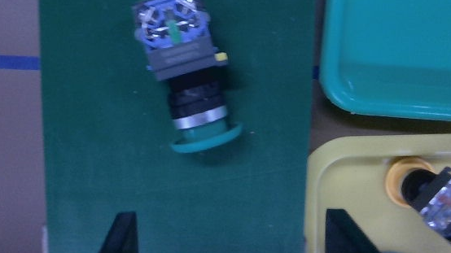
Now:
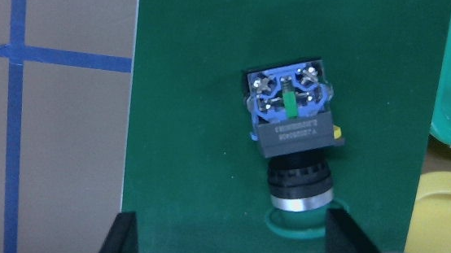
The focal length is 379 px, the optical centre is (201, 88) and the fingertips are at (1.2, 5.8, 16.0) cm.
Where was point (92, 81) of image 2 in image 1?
[21, 81]
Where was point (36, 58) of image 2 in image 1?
out of view
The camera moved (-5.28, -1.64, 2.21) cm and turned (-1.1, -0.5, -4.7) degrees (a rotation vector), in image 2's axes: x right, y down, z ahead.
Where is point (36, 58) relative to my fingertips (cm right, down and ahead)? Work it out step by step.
Match in image 1: out of view, so can't triangulate
Depth by eye ≈ 25.7 cm
Right of the camera = (x - centre x) * depth / focal length = (36 - 201) * 25.7 / 379 = -11.2 cm
Down from the camera = (y - centre y) * depth / focal length = (58 - 88) * 25.7 / 379 = -2.0 cm
From the fingertips = (right, down, depth) - fingertips = (-11.2, -2.0, 25.7) - (1.2, 5.8, 16.0) = (-12.4, -7.8, 9.7) cm
Would closing now pinch that exact spot? no
